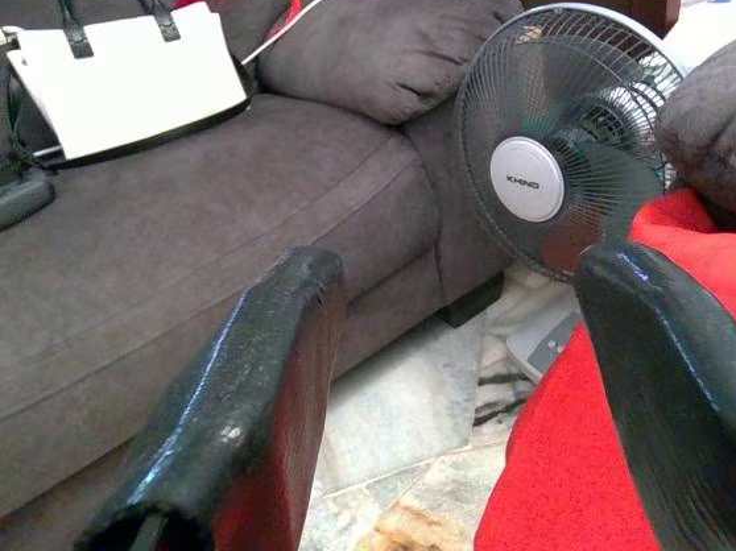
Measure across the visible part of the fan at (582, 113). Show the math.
Actual span ≈ 28.7 cm
Endpoints: (480, 208), (659, 43)
Span in the image = √((659 − 480)² + (208 − 43)²) = 243 px
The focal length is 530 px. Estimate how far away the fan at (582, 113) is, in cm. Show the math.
Distance from the camera = focal length × actual span ÷ span in the image = 530 × 28.7 ÷ 243 = 62.6 cm
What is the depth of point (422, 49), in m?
0.700
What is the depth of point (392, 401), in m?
0.869
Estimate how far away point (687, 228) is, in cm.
36.8
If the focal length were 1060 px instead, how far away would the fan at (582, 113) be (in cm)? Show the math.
Distance from the camera = focal length × actual span ÷ span in the image = 1060 × 28.7 ÷ 243 = 125.2 cm
